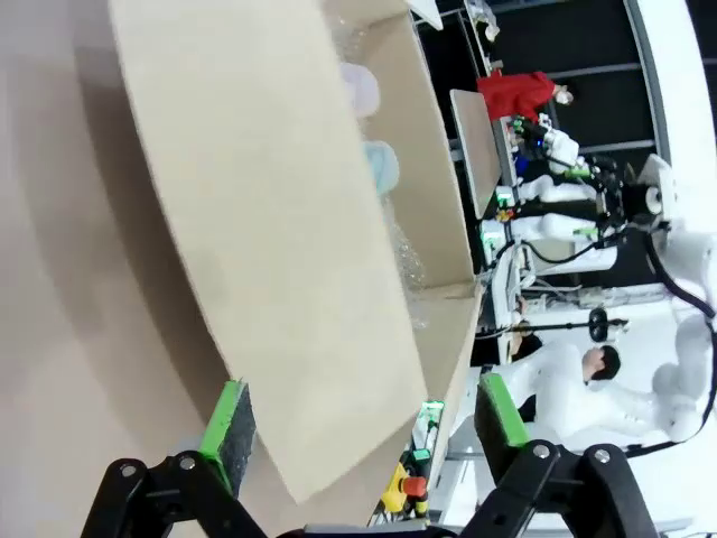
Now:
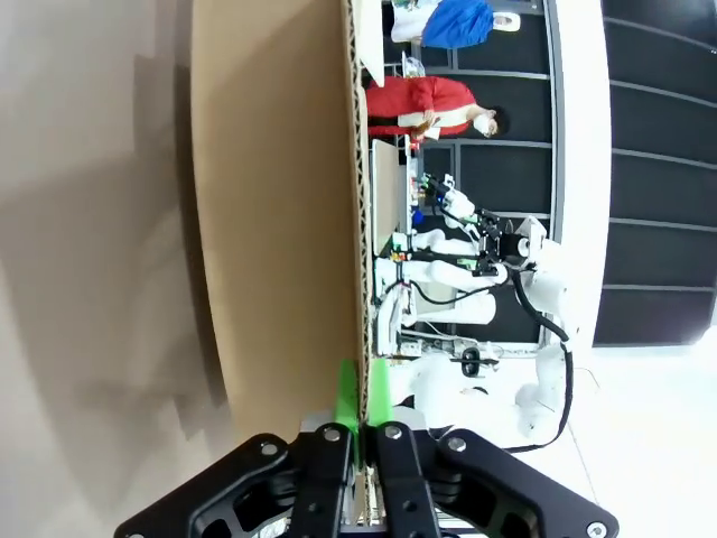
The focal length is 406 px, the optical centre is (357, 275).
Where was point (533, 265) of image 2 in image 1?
[667, 222]
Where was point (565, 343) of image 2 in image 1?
[711, 321]
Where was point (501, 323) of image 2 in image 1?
[624, 266]
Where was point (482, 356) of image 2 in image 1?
[610, 316]
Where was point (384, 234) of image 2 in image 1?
[486, 192]
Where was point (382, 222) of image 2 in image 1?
[481, 178]
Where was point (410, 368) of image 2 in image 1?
[530, 364]
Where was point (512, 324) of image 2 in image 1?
[637, 266]
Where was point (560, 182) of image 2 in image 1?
[658, 104]
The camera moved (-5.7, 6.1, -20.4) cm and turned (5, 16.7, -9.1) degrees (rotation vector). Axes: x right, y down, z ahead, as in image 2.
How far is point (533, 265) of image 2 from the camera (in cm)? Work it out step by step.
Same point in image 1: (667, 222)
Lens distortion: too large to triangulate
Estimated depth ≈ 88.4 cm
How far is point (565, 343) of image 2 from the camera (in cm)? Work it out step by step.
Same point in image 1: (711, 321)
Lens distortion: too large to triangulate
Estimated depth ≈ 89.7 cm
